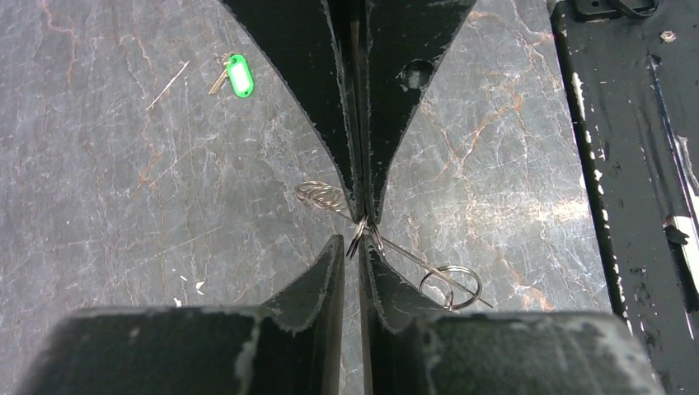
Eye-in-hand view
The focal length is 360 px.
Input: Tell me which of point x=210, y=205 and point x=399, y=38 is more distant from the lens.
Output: point x=210, y=205
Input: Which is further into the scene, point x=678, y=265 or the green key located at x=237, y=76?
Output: the green key located at x=237, y=76
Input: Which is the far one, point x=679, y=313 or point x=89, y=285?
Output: point x=89, y=285
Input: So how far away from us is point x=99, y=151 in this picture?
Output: 37.3 cm
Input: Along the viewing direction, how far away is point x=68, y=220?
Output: 35.6 cm
